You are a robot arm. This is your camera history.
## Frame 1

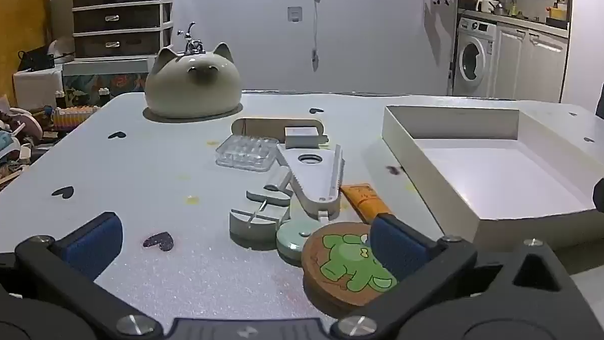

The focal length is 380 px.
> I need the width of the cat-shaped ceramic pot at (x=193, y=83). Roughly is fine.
11 cm
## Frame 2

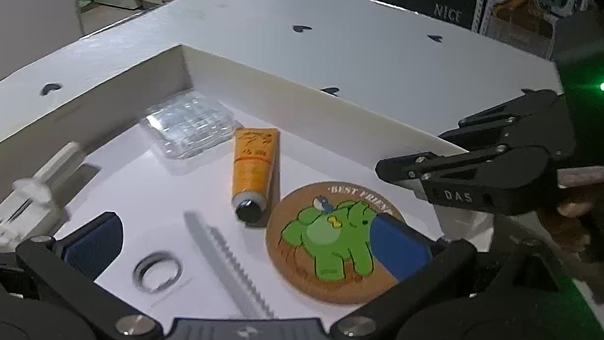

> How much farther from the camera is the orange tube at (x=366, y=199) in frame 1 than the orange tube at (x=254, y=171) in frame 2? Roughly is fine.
11 cm
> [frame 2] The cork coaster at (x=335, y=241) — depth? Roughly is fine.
23 cm
